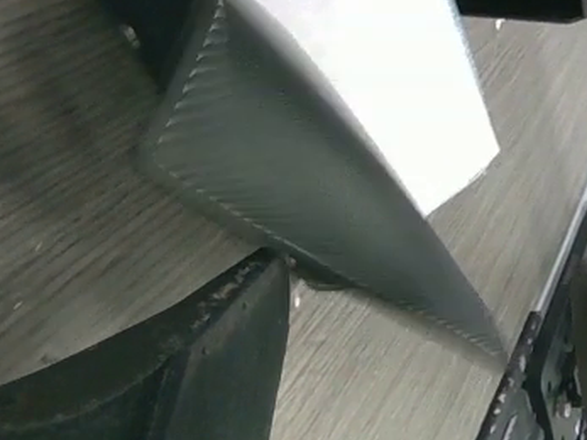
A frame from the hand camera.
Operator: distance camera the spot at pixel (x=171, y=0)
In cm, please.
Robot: Close to 15.4 cm.
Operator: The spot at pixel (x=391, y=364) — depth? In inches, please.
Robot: Maybe 10.3 in.
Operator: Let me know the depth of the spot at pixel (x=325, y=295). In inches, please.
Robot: 9.0 in or so.
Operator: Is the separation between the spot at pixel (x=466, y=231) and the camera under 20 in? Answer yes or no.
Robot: yes
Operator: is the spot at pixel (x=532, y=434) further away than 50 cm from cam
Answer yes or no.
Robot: no
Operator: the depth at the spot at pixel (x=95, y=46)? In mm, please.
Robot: It's 163 mm away.
